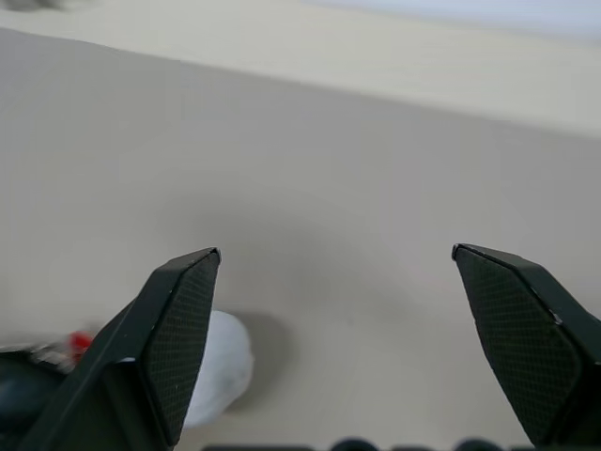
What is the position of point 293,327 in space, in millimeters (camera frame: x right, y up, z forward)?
(-1, -54, 196)

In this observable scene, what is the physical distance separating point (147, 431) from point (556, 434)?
7.3 cm

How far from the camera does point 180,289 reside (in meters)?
0.075

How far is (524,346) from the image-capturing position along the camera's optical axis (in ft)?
0.239

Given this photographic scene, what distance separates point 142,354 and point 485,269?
0.255 ft

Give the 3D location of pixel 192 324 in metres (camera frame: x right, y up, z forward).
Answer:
(-0.023, -0.022, 0.081)

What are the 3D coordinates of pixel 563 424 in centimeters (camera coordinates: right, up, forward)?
(4.7, -3.5, 6.4)

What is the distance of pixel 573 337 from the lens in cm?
6.2

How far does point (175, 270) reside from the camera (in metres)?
0.080

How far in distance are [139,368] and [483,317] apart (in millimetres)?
78

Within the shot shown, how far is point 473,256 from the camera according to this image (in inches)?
3.75

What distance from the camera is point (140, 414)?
6.3cm

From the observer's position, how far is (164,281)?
7.5 cm

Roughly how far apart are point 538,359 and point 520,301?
0.037 ft

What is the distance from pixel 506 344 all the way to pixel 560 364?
0.052 ft

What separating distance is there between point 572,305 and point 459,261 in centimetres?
3.7

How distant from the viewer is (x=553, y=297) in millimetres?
70

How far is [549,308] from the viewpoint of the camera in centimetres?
6.7
